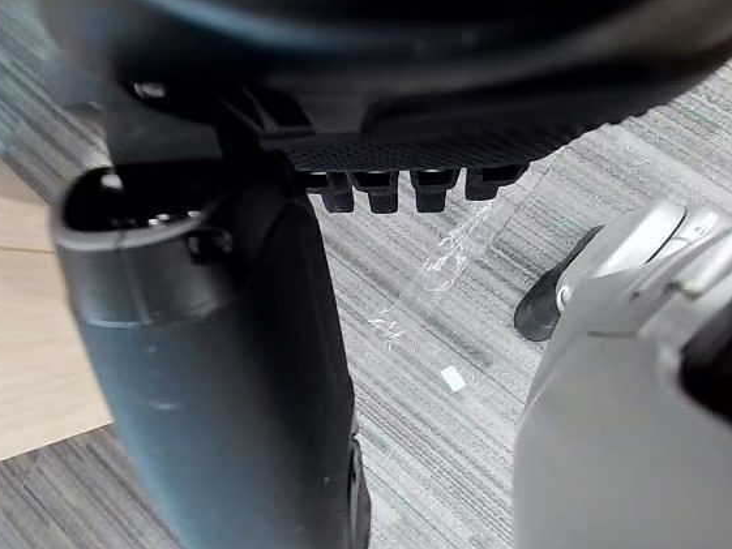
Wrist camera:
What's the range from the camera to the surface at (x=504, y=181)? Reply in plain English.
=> The depth is 112 mm.
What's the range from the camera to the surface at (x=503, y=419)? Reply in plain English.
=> The depth is 577 mm.
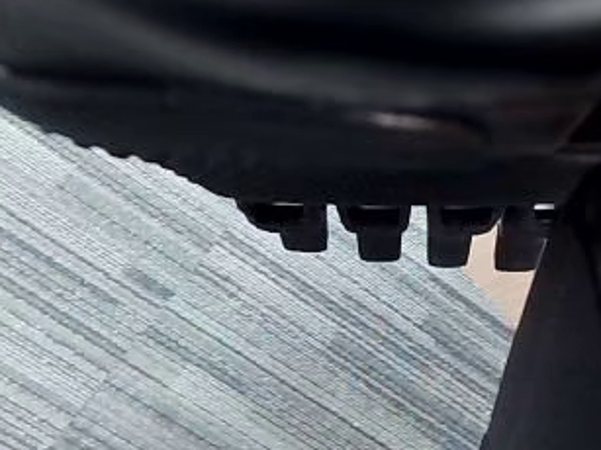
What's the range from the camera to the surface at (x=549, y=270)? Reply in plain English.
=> The depth is 65 mm.
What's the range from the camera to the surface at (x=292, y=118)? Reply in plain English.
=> The depth is 57 mm.
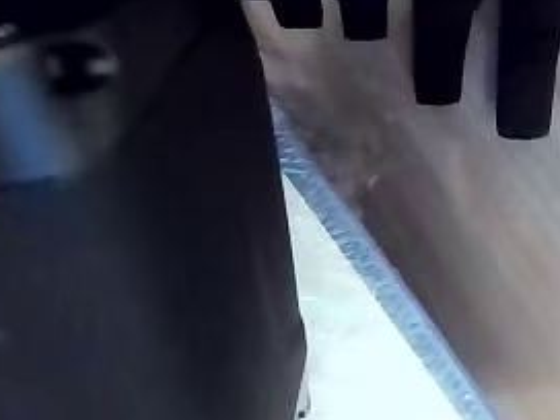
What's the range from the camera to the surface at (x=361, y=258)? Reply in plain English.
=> The depth is 101 mm.
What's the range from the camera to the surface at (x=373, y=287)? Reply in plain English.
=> The depth is 102 mm.
